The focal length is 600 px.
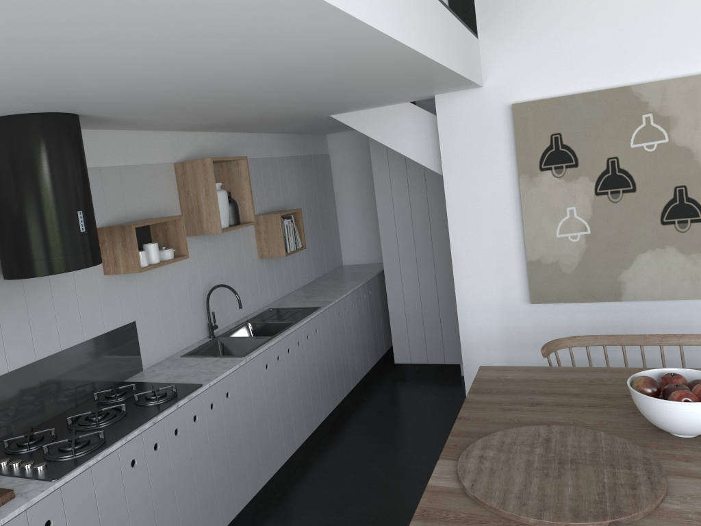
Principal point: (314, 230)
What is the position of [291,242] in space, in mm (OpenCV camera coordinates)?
(-191, 99, 4901)

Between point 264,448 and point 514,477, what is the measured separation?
6.77ft

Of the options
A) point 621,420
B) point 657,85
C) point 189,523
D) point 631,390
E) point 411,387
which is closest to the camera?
point 631,390

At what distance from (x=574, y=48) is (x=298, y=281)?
2995 millimetres

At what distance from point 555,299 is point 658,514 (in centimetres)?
214

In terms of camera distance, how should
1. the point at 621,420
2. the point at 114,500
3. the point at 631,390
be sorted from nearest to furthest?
the point at 631,390 → the point at 621,420 → the point at 114,500

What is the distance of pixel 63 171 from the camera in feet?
8.43

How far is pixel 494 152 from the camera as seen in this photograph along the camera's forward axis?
3.73 meters

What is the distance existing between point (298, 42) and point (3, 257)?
162 cm

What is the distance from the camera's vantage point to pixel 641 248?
343 cm

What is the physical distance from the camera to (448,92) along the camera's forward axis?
3.75 metres

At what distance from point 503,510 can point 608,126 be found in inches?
97.6

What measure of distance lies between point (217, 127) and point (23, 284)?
172 cm

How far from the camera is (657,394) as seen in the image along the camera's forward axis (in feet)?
6.62

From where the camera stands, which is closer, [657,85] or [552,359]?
[657,85]

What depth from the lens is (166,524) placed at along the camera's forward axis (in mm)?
2759

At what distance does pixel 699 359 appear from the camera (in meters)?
3.44

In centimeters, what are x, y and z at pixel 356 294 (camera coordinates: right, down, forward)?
(35, 55, 519)

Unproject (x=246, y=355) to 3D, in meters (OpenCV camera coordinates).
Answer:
(-0.40, 0.73, 3.56)

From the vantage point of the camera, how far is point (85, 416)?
283 cm

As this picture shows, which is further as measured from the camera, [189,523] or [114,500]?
[189,523]

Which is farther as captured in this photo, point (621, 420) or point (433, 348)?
point (433, 348)

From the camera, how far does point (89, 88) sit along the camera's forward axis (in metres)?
2.12
